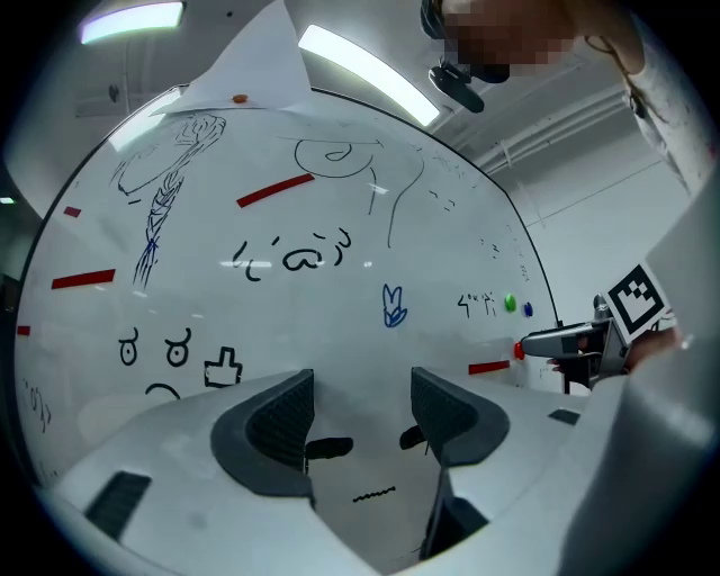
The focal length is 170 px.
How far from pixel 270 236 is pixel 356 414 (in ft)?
0.476

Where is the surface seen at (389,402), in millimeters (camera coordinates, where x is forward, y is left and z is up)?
(114, -21, -87)

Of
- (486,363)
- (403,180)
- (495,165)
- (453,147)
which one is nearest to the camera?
(486,363)

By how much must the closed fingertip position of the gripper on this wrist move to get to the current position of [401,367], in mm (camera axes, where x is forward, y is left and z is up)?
(16, -23, -10)

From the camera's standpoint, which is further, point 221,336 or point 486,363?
point 486,363

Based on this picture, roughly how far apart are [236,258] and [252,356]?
0.069 meters

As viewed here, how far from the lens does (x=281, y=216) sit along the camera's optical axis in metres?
0.129

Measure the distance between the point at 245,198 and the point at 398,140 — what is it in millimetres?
321

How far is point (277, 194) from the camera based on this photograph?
0.439 feet

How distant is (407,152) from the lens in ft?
0.870

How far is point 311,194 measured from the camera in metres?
0.148

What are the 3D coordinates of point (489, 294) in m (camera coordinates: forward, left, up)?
(0.212, -0.185, -0.010)

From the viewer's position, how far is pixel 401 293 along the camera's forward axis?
5.88 inches

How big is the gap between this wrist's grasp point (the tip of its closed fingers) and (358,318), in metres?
0.036

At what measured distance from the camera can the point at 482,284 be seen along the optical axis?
0.210m

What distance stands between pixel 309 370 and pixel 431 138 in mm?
596

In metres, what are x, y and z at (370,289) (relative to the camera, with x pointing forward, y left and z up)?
(0.139, -0.007, -0.002)

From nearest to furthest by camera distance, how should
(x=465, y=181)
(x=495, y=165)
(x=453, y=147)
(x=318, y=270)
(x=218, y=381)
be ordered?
1. (x=218, y=381)
2. (x=318, y=270)
3. (x=465, y=181)
4. (x=495, y=165)
5. (x=453, y=147)

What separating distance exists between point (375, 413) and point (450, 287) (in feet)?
0.484

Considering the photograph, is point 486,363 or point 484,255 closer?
point 486,363

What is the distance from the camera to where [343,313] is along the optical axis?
123 millimetres

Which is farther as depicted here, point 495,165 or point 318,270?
point 495,165

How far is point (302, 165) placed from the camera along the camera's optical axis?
0.156 meters

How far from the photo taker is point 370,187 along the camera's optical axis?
0.183 metres

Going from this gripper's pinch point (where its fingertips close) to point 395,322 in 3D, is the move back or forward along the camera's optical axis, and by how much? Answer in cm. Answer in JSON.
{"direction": "forward", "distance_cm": 2.8}

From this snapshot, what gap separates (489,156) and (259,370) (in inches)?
93.87

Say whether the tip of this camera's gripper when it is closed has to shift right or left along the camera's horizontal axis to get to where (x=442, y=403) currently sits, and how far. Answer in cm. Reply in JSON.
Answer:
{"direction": "right", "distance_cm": 2.7}
